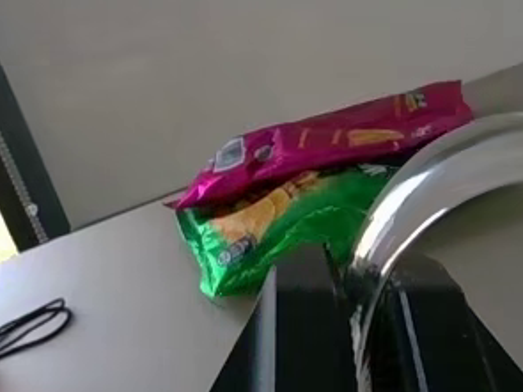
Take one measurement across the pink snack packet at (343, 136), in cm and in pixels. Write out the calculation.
True span ≈ 18.2 cm
Edges: (196, 177), (464, 104)
Span in pixels = √((464 - 196)² + (177 - 104)²) = 278 px
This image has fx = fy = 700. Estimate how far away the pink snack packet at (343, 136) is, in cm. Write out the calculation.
Distance from the camera = focal length · true span / span in pixels = 700 · 18.2 / 278 = 45.8 cm
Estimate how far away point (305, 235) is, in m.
0.372
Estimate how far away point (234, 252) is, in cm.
37.2
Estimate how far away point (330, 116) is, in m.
0.496
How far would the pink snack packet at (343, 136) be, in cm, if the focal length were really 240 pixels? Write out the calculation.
Distance from the camera = focal length · true span / span in pixels = 240 · 18.2 / 278 = 15.7 cm
